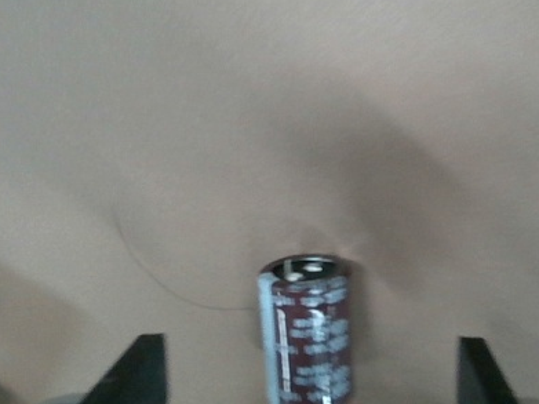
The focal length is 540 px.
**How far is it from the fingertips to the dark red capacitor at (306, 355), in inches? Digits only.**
0.2

